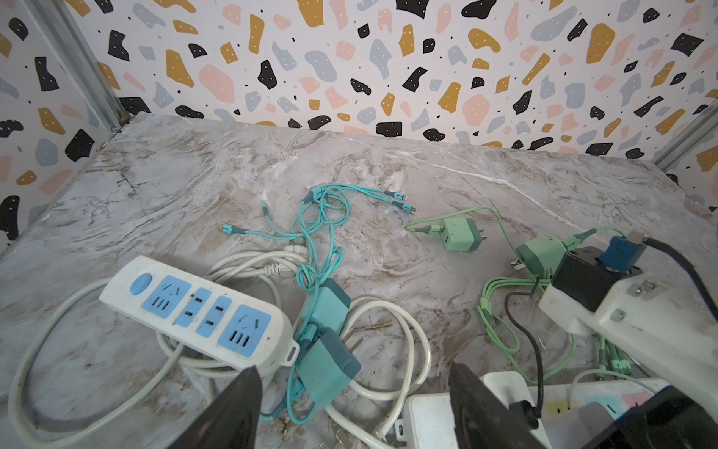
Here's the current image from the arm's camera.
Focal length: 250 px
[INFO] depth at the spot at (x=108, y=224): 32.2 centimeters
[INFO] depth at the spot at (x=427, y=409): 21.2 centimeters
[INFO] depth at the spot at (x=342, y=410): 23.0 centimeters
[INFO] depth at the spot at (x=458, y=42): 45.1 centimeters
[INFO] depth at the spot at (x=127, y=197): 35.2 centimeters
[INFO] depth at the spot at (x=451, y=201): 43.3 centimeters
